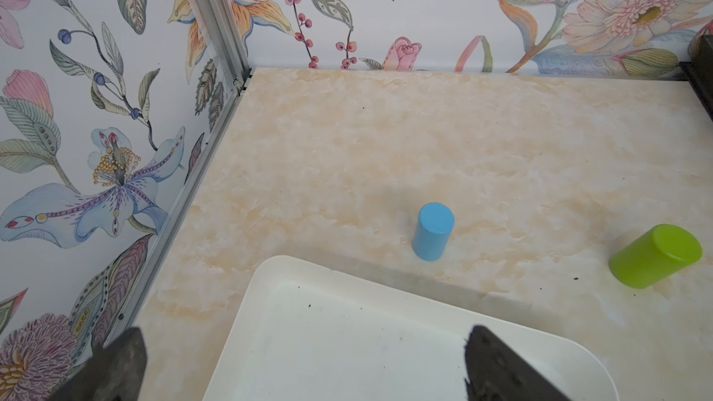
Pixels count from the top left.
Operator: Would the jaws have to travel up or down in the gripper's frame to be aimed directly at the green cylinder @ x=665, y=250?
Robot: down
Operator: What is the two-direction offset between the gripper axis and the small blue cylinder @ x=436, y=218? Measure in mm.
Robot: 112 mm to the right, then 82 mm down
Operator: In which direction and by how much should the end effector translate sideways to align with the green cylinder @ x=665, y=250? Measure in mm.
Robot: 268 mm to the right
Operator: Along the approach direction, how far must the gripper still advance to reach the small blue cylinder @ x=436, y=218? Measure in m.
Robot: 0.170 m
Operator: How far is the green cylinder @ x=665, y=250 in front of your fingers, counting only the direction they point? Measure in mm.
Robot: 126 mm
